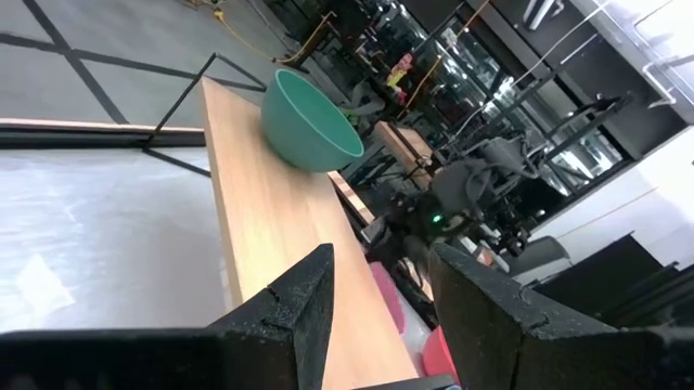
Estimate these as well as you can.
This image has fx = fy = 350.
Q1. distance from fingertips to the green bowl located at x=311, y=137, in cm? Answer in a sentence.
A1. The gap is 31.7 cm.

